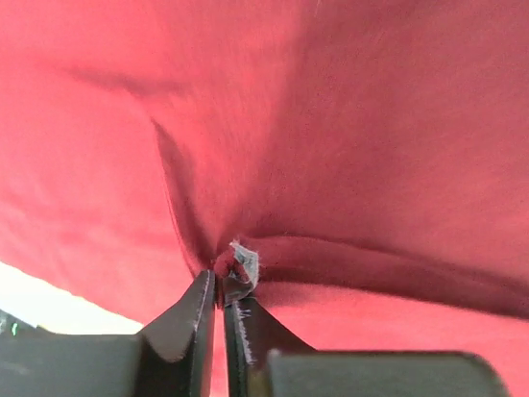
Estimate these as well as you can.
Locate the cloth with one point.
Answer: (349, 115)
